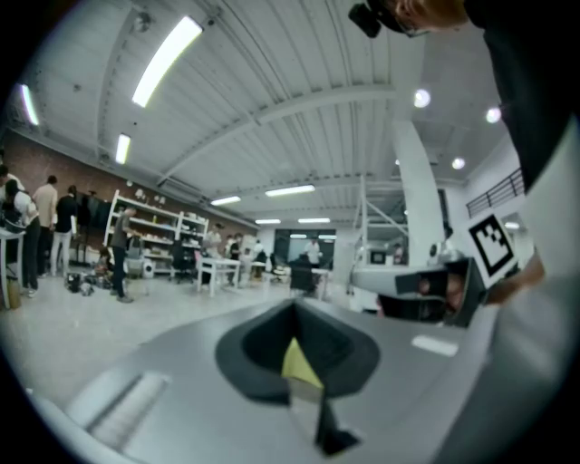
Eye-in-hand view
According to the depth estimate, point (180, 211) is twelve feet from the camera.
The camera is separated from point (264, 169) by nine feet.
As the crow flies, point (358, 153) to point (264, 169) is six feet.
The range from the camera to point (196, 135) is six feet.
